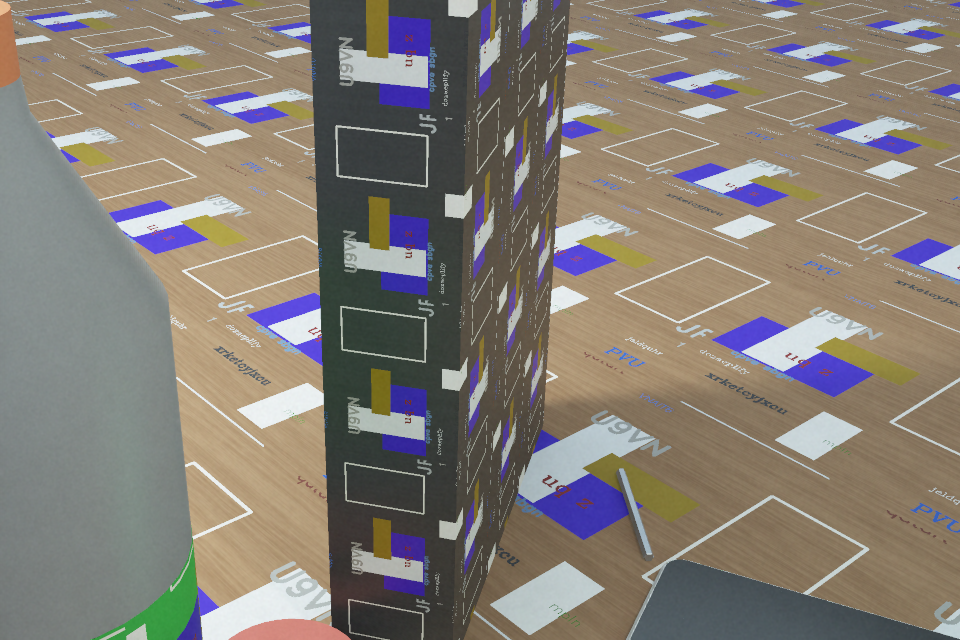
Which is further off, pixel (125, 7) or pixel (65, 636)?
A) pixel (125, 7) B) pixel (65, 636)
A
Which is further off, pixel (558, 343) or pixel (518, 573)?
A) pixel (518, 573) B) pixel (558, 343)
B
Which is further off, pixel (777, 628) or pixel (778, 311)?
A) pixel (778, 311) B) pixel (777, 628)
A
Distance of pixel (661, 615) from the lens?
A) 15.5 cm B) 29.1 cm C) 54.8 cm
C
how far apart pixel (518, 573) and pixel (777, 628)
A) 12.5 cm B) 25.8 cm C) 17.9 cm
A
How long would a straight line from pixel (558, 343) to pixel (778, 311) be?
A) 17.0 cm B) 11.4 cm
A
